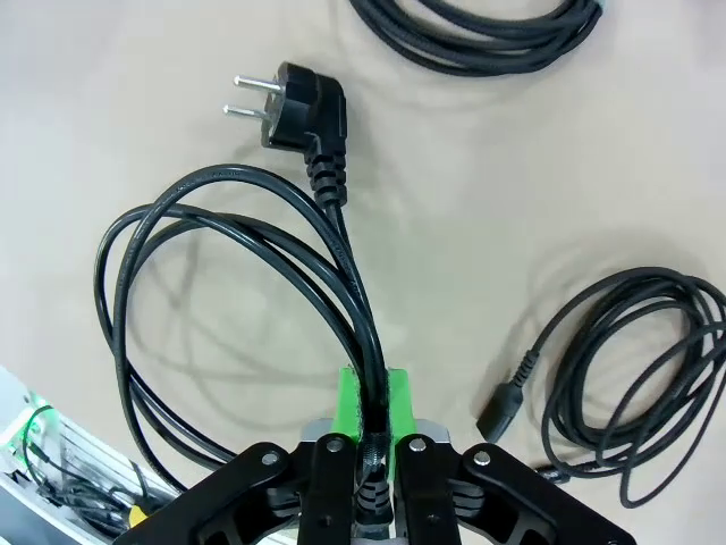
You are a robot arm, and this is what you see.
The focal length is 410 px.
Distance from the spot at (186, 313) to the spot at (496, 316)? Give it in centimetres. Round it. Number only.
16
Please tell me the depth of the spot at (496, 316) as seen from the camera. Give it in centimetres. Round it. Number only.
20
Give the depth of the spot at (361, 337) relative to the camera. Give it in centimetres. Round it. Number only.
13
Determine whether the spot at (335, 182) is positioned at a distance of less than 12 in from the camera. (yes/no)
yes
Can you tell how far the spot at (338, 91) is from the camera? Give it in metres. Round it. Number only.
0.16
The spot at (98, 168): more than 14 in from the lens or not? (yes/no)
no
